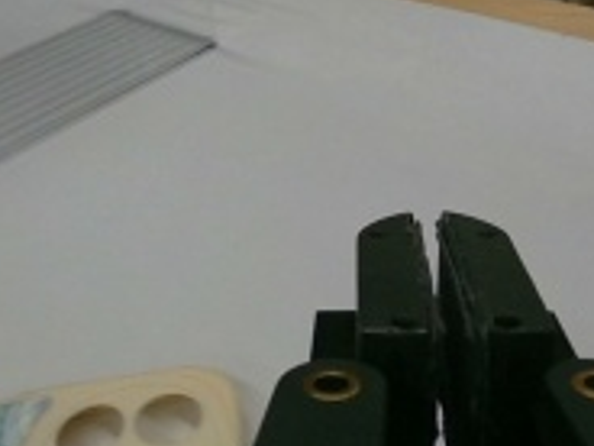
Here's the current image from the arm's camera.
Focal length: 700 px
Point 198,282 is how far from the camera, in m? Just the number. 0.254
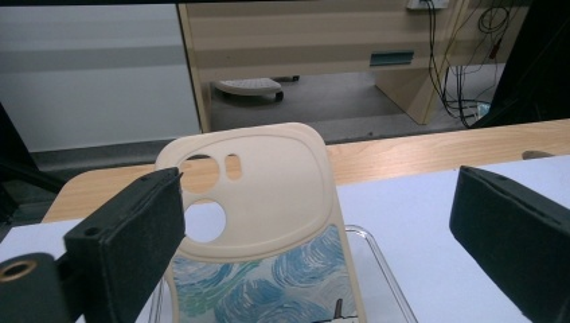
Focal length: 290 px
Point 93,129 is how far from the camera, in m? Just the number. 1.233
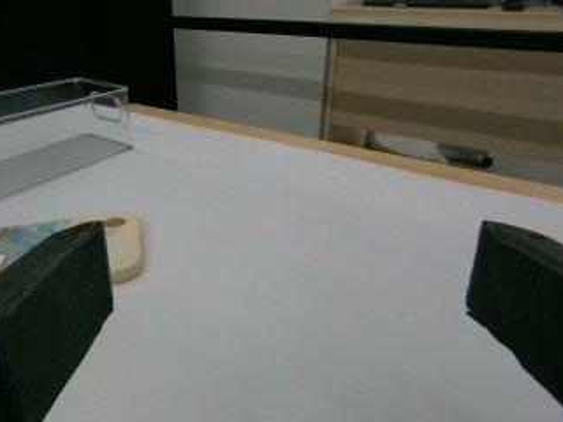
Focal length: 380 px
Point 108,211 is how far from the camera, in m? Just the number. 0.328
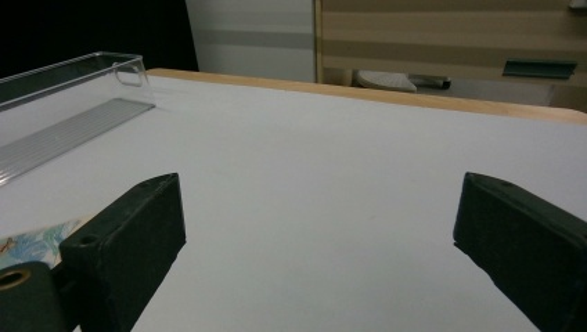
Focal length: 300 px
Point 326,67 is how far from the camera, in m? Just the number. 1.535
